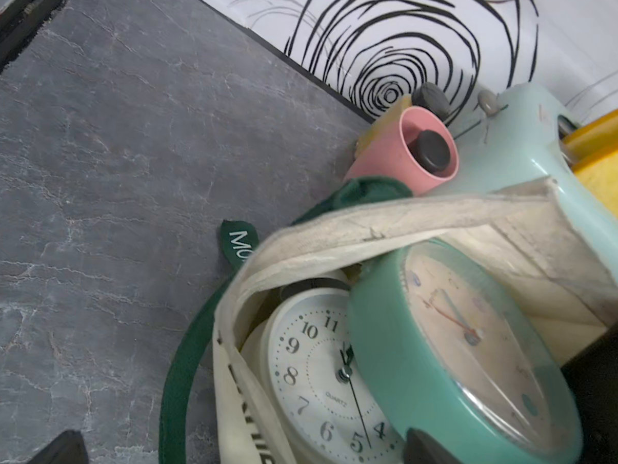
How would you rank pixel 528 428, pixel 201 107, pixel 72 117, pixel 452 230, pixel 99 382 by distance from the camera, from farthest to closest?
pixel 201 107
pixel 72 117
pixel 99 382
pixel 452 230
pixel 528 428

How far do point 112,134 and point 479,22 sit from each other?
17.10 inches

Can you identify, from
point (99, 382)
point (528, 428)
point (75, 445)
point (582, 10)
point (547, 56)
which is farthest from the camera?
point (547, 56)

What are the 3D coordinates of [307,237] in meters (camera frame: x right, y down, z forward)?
(-0.002, 0.002, 0.144)

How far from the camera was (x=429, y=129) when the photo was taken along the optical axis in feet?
1.251

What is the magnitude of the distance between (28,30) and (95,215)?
0.613 feet

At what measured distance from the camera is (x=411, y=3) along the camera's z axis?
1.474 feet

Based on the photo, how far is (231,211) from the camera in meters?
0.339

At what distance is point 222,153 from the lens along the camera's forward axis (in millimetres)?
357

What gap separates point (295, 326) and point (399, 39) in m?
0.424

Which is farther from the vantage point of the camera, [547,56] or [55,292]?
[547,56]

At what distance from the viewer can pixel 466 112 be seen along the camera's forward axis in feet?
1.768

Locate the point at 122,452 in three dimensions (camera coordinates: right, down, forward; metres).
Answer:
(-0.133, 0.149, 0.220)

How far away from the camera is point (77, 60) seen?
0.300 m

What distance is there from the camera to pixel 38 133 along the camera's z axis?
25.8 cm

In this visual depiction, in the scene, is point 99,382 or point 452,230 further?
point 99,382

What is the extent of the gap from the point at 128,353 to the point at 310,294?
0.159 m

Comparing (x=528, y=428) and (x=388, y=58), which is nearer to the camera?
(x=528, y=428)

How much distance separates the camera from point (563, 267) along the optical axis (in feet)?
0.638

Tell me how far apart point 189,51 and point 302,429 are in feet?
1.242

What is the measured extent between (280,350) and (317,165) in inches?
11.32

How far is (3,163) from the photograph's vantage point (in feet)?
0.773

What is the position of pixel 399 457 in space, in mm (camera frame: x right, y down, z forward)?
(43, 104, 176)
